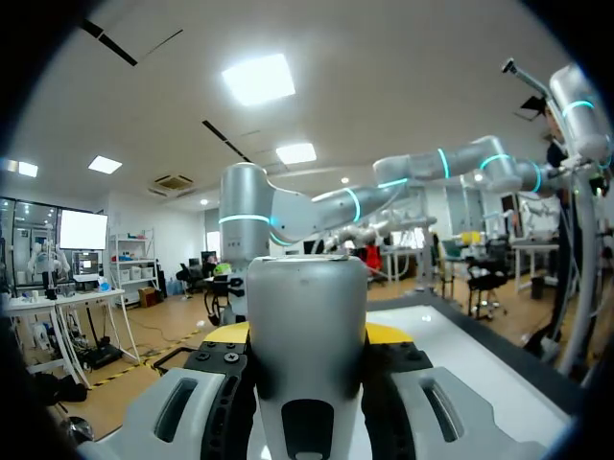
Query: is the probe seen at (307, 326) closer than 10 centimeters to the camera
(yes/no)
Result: Yes
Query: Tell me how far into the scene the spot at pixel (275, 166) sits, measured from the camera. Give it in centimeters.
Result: 371.0 centimeters
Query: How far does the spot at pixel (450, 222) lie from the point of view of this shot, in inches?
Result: 175.1 inches
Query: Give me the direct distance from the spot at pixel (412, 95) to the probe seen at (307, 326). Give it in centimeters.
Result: 267.3 centimeters
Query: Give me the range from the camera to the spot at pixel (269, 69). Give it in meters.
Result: 1.299 meters
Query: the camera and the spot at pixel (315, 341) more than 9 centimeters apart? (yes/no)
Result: No
